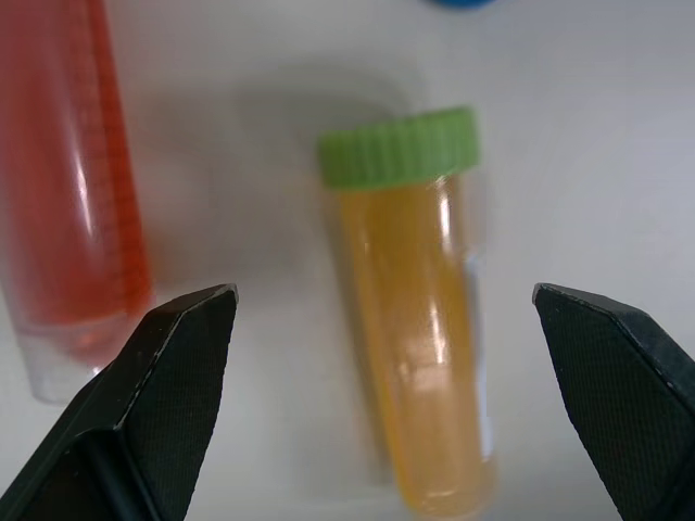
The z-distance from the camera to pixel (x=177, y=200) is 10.7 centimeters.
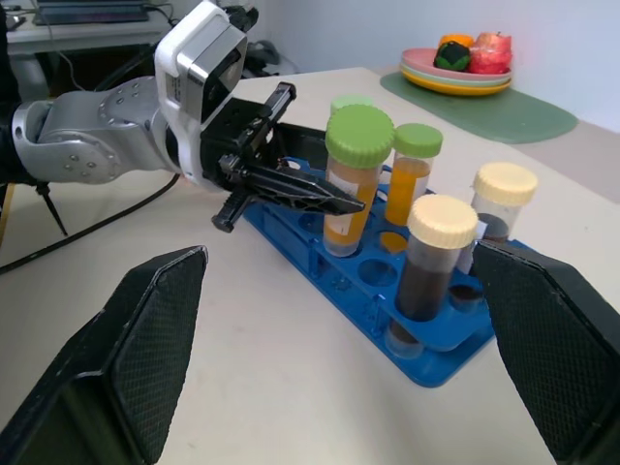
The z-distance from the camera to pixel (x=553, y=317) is 7.0 centimeters.
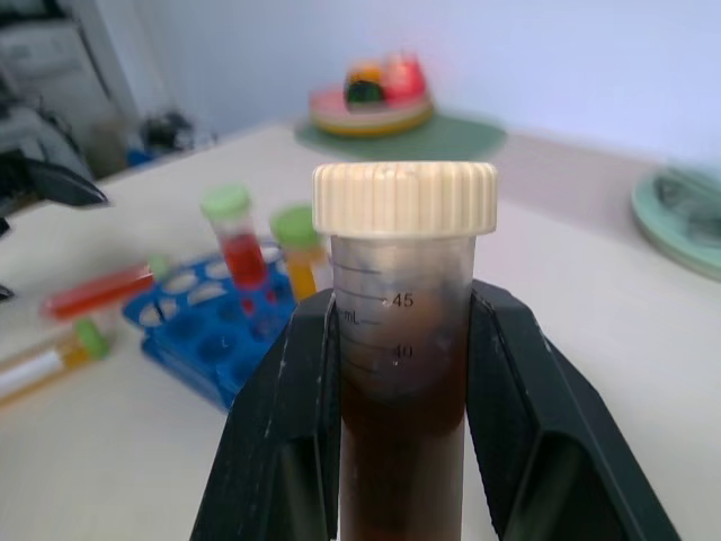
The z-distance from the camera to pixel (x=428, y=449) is 8.5 centimeters.
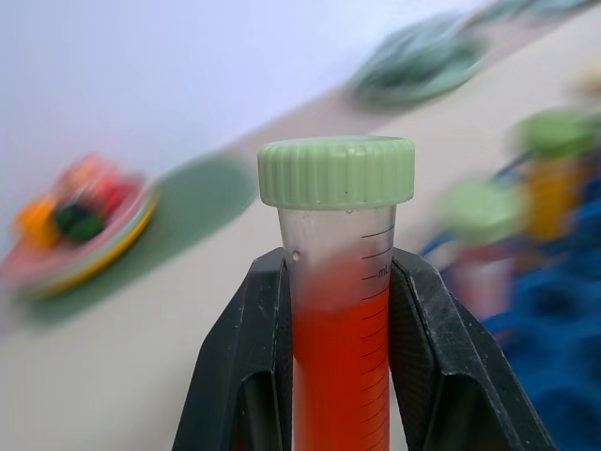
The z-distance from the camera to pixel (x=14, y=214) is 55.5 centimeters.
